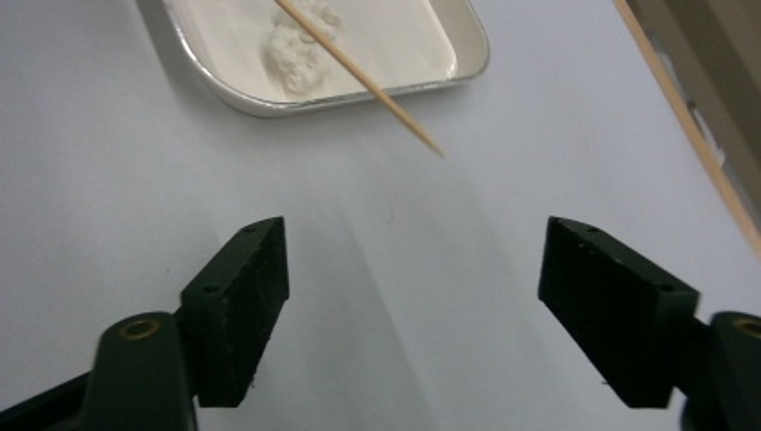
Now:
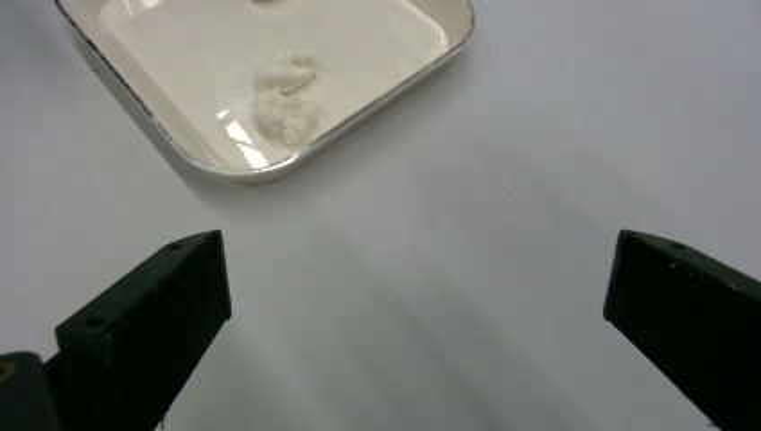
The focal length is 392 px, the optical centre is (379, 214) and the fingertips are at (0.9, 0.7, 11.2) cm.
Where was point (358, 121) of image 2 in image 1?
[363, 100]
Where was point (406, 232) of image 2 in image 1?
[366, 219]
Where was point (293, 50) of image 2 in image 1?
[326, 4]
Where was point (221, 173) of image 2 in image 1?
[219, 85]
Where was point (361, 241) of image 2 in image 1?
[325, 210]
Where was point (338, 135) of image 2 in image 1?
[340, 104]
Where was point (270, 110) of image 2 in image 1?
[286, 49]
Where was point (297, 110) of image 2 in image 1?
[311, 62]
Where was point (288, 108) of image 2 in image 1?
[303, 56]
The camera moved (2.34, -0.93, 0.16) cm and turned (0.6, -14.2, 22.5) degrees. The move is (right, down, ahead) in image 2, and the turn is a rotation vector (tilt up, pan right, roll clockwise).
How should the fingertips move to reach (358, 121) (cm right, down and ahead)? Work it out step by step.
In image 1: (363, 100)
Lens distortion: small
Without the rotation = (363, 100) rotated by (-0.6, 14.2, -22.5) degrees = (416, 100)
Disparity in x = 416 − 358 = 58 px
Pixels from centre = 416 − 379 = 37 px
Depth = (focal length × move right − pixels from centre × move ahead) ÷ disparity = (392 × 2.34 − 37 × 0.16) ÷ 58 = (917.28 − 5.92) ÷ 58 = 911.36 ÷ 58 = 15.7 cm
Right of the camera = (x − centre x) × depth ÷ focal length = (358 − 379) × 15.7 ÷ 392 = -0.8 cm
Down from the camera = (y − centre y) × depth ÷ focal length = (121 − 214) × 15.7 ÷ 392 = -3.7 cm
From the fingertips = (right, down, depth) − fingertips = (-0.8, -3.7, 15.7) − (0.9, 0.7, 11.2) = (-1.7, -4.4, 4.5) cm
Is that point where the fingertips would close? no
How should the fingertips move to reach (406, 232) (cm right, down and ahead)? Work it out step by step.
In image 1: (366, 219)
Lens distortion: small
Without the rotation = (366, 219) rotated by (-0.6, 14.2, -22.5) degrees = (466, 209)
Disparity in x = 466 − 406 = 60 px
Pixels from centre = 466 − 379 = 87 px
Depth = (focal length × move right − pixels from centre × move ahead) ÷ disparity = (392 × 2.34 − 87 × 0.16) ÷ 60 = (917.28 − 13.92) ÷ 60 = 903.36 ÷ 60 = 15.1 cm
Right of the camera = (x − centre x) × depth ÷ focal length = (406 − 379) × 15.1 ÷ 392 = 1.0 cm
Down from the camera = (y − centre y) × depth ÷ focal length = (232 − 214) × 15.1 ÷ 392 = 0.7 cm
From the fingertips = (right, down, depth) − fingertips = (1.0, 0.7, 15.1) − (0.9, 0.7, 11.2) = (0.1, 0.0, 3.9) cm
Is that point where the fingertips would close? no
